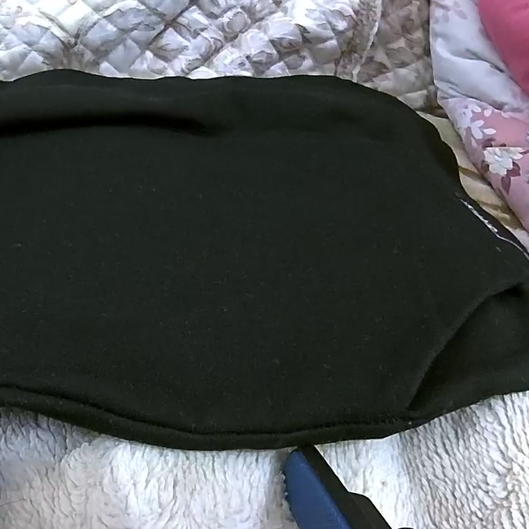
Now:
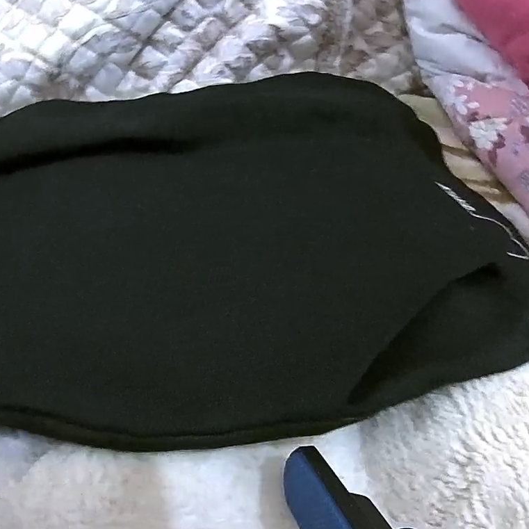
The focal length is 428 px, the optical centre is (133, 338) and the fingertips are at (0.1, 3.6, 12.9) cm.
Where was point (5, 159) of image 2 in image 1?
[15, 121]
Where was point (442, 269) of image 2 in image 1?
[467, 284]
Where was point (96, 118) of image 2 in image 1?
[113, 91]
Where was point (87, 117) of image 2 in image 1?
[104, 89]
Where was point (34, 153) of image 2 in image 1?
[46, 119]
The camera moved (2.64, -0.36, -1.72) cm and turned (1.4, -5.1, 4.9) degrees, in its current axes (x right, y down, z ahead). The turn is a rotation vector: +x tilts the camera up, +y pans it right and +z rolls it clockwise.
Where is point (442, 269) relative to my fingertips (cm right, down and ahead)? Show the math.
In image 1: (467, 284)
Lens distortion: too large to triangulate
Depth ~ 13.3 cm
Right of the camera ~ 12.0 cm
Down from the camera ~ -2.7 cm
From the fingertips = (right, down, depth) - fingertips = (12.0, -2.7, 13.3) - (0.1, 3.6, 12.9) = (11.9, -6.3, 0.4) cm
If I closed now, would that point be between the fingertips? no
